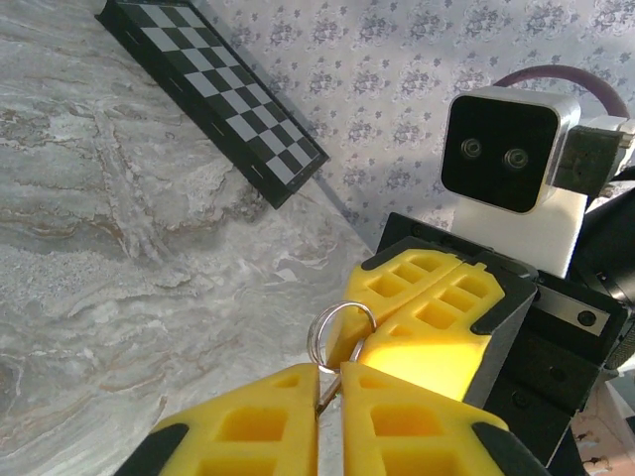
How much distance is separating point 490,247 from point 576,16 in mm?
568

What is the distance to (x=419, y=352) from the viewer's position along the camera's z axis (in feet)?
0.350

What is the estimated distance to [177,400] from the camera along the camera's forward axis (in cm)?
32.6

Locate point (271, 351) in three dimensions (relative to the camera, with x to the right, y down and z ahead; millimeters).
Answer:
(-56, 124, 426)

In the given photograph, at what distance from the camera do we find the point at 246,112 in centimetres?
58.1

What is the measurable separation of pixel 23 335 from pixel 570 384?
13.09 inches

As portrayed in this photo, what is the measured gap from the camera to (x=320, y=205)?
2.217 feet

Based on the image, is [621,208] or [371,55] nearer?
[621,208]

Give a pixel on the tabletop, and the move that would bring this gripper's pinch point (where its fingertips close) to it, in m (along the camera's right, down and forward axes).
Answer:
[119, 258], offset (-0.189, -0.017, 0.265)

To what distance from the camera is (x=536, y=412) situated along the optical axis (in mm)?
148

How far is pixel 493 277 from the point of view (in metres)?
0.137

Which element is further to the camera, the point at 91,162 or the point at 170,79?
the point at 170,79

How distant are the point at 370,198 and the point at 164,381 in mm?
534

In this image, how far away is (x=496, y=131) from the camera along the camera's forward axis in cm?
14.6

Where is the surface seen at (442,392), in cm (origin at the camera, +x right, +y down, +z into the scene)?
(3.4, 4.4, 11.0)

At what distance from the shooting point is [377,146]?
2.381 feet

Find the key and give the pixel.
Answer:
[330,389]

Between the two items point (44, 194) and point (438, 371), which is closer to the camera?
point (438, 371)

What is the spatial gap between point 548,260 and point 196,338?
12.23 inches
